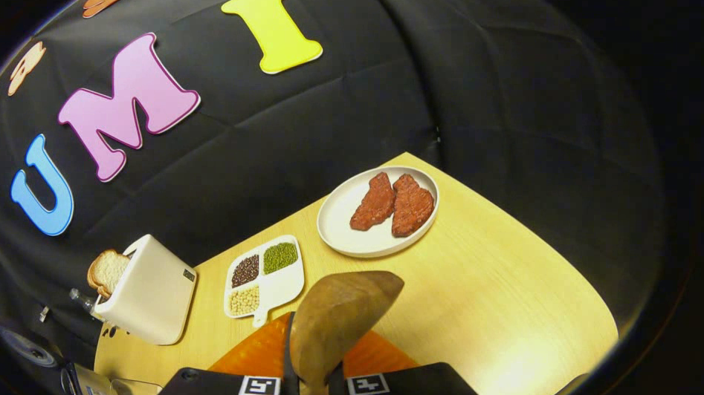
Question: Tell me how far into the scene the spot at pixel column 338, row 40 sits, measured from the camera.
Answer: Approx. 51.0 cm.

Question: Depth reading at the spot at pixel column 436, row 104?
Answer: Approx. 68.3 cm.

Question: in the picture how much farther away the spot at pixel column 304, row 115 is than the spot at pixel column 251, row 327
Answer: Approx. 27.2 cm.

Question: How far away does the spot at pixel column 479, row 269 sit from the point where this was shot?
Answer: Approx. 25.0 cm.

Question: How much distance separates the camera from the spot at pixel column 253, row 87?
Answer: Approx. 47.0 cm.

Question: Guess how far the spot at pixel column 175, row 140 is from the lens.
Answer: Approx. 42.5 cm.

